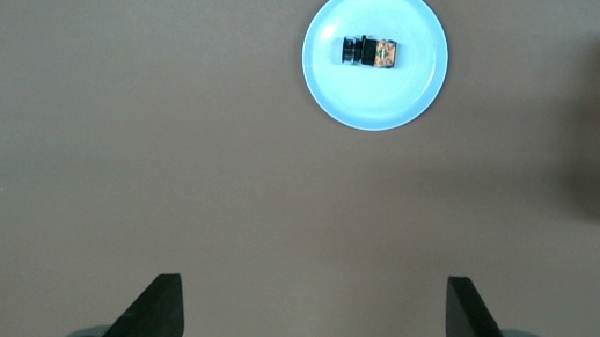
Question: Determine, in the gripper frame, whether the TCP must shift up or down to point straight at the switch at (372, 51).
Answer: up

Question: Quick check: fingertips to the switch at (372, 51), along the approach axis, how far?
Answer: 41.3 centimeters

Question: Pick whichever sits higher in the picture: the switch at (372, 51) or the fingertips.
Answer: the switch at (372, 51)

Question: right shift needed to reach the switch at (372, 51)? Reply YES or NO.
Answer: YES

